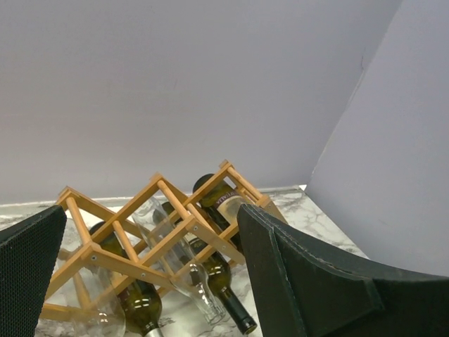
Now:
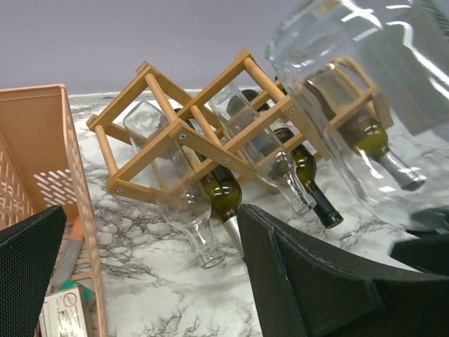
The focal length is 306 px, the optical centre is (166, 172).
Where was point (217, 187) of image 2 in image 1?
[137, 300]
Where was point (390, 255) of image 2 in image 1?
out of view
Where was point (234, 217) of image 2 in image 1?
[154, 330]
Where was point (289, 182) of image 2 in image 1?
[201, 292]
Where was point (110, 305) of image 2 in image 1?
out of view
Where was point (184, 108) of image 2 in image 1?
[103, 226]
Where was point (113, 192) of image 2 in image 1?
hidden
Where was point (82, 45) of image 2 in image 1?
[19, 160]
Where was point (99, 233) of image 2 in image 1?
out of view
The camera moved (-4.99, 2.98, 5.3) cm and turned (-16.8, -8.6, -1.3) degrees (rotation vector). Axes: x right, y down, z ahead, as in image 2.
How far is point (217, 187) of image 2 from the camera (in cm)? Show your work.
In image 1: (137, 300)
Lens distortion: small
Without the rotation = (137, 300) rotated by (16.8, 8.6, 1.3) degrees = (182, 203)
Shift in x = 182 - 217 = -35 px
Pixels from centre = 182 - 166 = 16 px
Depth = (focal length · move right - pixels from centre · move ahead) / shift = (306 · (-4.99) - 16 · 5.3) / (-35) = (-1526.94 - 84.8) / (-35) = -1611.74 / (-35) = 46.0 cm
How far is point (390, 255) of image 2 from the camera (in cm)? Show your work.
In image 1: out of view, so can't triangulate
Depth ≈ 21.2 cm
